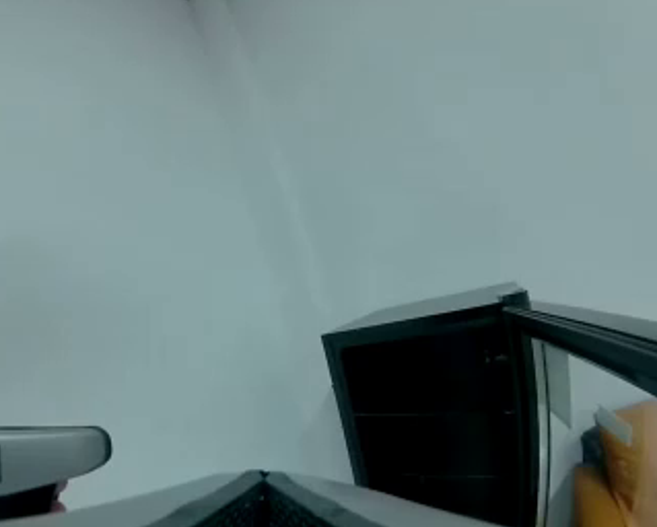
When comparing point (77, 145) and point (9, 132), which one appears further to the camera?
point (77, 145)

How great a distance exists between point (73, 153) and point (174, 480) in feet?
2.815

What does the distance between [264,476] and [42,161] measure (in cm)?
84.4

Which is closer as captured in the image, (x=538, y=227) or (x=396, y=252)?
(x=538, y=227)

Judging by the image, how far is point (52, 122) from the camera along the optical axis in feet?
1.914

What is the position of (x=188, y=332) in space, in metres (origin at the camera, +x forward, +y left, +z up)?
(0.739, 0.363, -0.174)

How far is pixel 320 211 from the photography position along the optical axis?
1.000 m

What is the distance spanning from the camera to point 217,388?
0.754m

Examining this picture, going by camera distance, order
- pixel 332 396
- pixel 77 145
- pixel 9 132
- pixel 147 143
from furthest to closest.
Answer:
pixel 332 396 > pixel 147 143 > pixel 77 145 > pixel 9 132

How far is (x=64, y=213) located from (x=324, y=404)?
935mm

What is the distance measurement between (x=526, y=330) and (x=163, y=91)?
118.5 centimetres

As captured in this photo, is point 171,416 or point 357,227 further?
point 357,227

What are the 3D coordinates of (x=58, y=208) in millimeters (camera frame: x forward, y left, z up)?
(551, 595, 152)

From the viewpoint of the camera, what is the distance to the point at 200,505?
0.215 ft

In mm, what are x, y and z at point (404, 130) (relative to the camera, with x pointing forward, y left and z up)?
(878, -218, 374)

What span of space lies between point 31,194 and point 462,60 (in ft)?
3.648

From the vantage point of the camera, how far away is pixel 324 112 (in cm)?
98.4

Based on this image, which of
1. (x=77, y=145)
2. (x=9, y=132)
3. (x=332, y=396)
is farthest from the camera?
(x=332, y=396)

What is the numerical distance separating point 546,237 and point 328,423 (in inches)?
32.96

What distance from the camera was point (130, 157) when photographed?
75.4 cm

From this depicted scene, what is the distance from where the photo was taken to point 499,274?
77.5 cm

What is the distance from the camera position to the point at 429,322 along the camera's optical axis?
531 mm

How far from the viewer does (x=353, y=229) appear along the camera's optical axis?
95.2 centimetres
